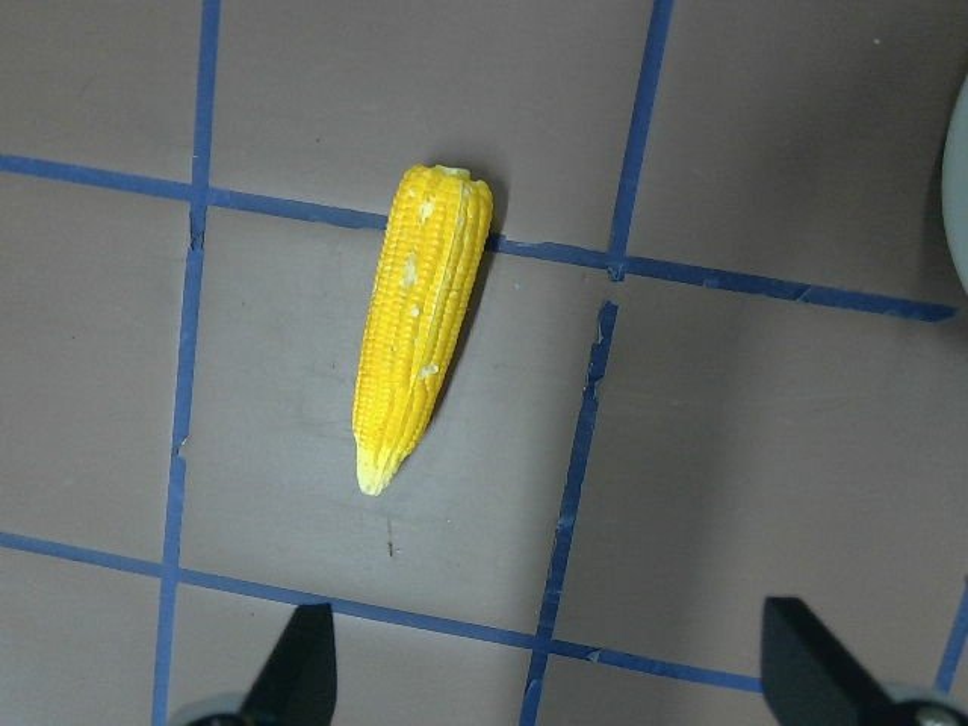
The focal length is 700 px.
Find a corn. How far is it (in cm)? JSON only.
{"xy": [416, 348], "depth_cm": 35.9}
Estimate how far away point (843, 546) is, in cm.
40.6
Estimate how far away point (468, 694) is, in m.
0.445
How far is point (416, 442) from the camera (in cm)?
39.3
